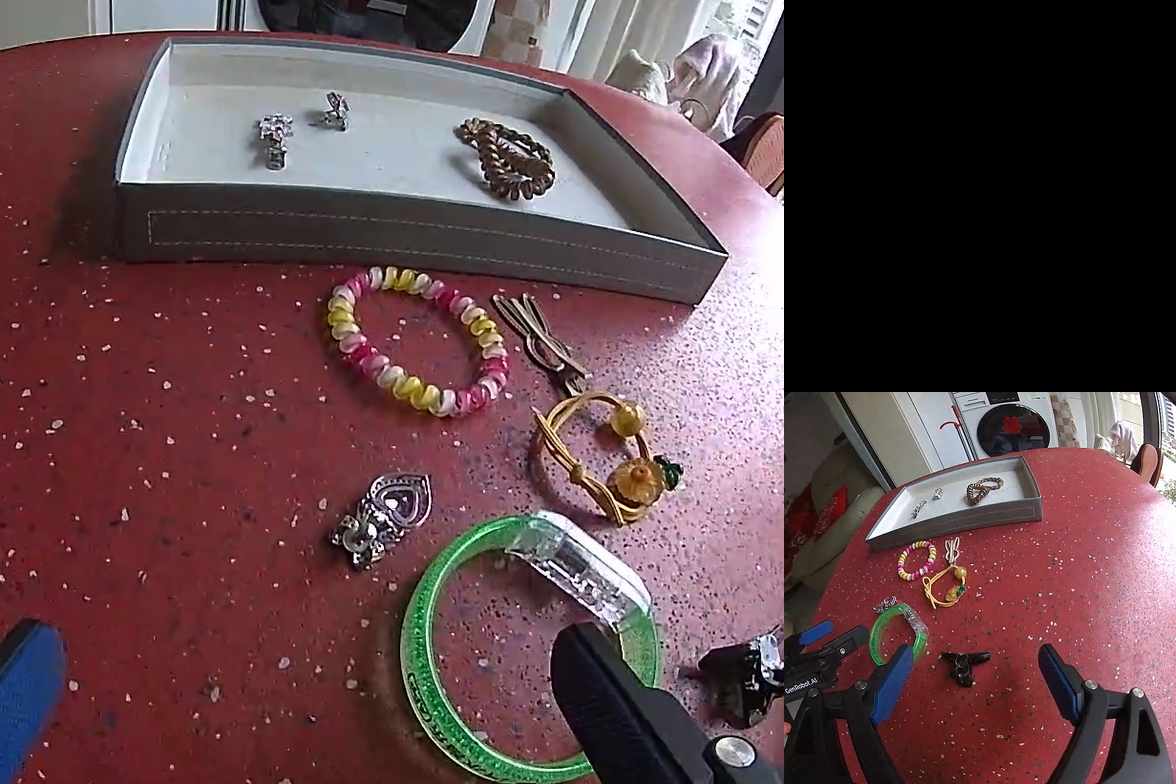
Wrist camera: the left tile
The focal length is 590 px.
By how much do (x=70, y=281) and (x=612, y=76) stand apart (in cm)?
113.2

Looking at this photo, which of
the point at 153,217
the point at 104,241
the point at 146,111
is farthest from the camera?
the point at 146,111

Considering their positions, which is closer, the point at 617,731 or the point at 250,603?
the point at 617,731

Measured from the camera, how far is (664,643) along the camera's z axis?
0.159 meters

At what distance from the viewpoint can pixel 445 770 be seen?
4.83 inches

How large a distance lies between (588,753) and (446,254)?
195mm

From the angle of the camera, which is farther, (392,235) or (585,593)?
(392,235)

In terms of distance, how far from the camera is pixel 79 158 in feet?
0.862

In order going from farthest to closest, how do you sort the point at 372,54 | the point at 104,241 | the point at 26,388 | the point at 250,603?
the point at 372,54, the point at 104,241, the point at 26,388, the point at 250,603

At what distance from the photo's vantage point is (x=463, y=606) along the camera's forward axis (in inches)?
6.03

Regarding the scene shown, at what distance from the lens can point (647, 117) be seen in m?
0.540

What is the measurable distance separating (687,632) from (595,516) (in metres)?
0.051

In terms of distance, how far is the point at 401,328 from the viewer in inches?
8.63

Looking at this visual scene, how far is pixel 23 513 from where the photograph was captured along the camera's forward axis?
13.9cm

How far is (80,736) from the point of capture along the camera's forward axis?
10.6cm

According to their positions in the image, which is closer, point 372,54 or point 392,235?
point 392,235

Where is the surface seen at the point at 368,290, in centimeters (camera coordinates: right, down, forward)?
(-0.8, -3.9, 22.4)

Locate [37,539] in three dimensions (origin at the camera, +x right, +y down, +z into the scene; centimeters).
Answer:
(-9.6, 3.9, 13.6)

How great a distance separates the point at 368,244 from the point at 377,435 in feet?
0.279

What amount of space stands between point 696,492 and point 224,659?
0.178 meters

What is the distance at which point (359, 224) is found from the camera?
0.723 feet

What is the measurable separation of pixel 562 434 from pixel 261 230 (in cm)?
13.3

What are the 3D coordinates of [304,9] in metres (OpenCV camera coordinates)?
(-0.157, -0.849, 1.091)
